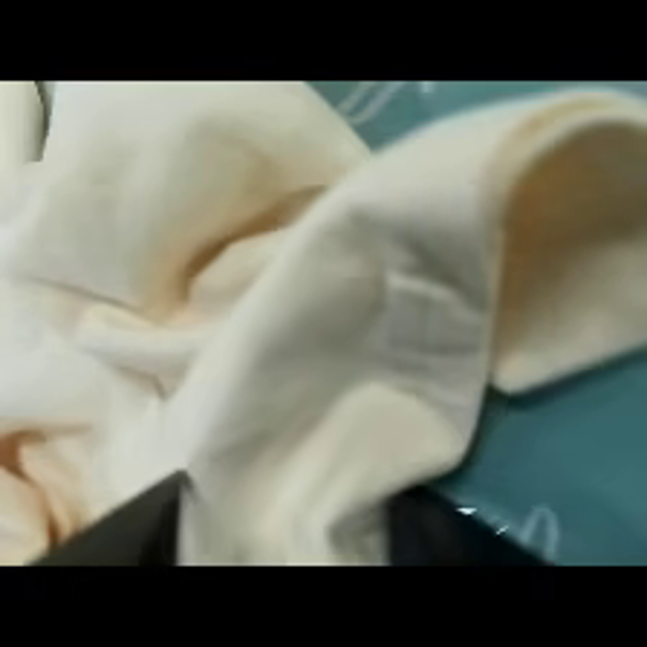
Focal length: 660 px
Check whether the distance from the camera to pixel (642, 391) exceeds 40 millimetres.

Yes.

